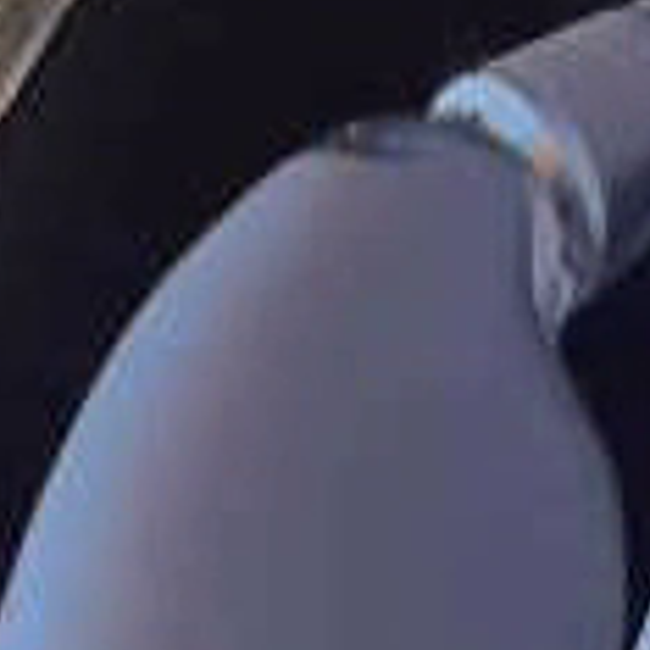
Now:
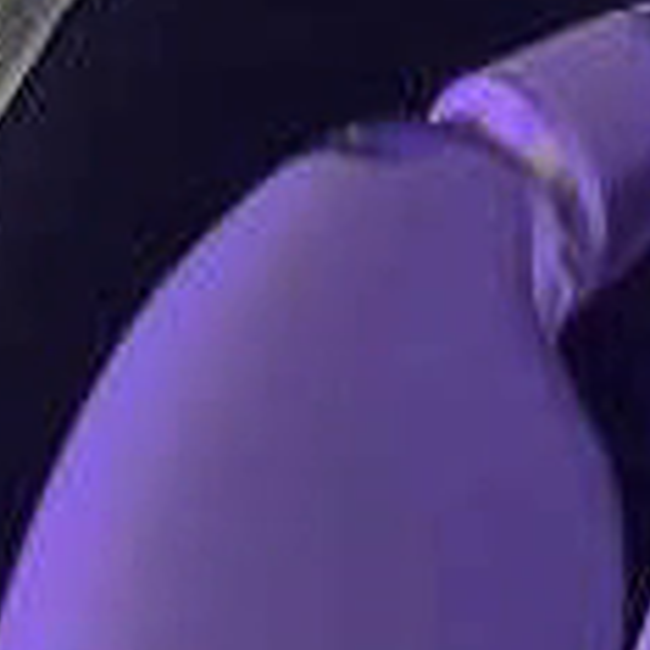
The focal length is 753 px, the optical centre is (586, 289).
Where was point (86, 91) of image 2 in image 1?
[86, 91]
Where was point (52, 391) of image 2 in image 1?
[54, 391]
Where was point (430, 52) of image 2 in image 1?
[430, 51]
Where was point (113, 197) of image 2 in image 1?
[114, 196]
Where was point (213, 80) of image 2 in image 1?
[214, 79]
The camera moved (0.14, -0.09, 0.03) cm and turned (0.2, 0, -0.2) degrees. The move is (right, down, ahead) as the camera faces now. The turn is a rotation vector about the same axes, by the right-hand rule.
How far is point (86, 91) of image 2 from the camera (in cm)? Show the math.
Match in image 1: (86, 91)
Lens distortion: too large to triangulate
Depth by eye ≈ 113.3 cm
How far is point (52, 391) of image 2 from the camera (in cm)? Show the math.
Match in image 1: (54, 391)
Lens distortion: too large to triangulate
Depth by eye ≈ 85.0 cm
